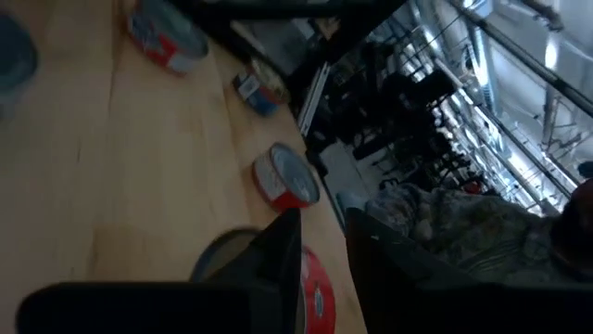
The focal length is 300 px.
**Is the gap between the camera and the spot at (180, 20) smaller than 20 cm? True or false?**
false

**Say whether the spot at (562, 77) is located less than 100 cm from the camera that shot this. True or false?**
false

**Camera-wise, the spot at (102, 277) or the spot at (524, 115), which is closer?**
the spot at (102, 277)

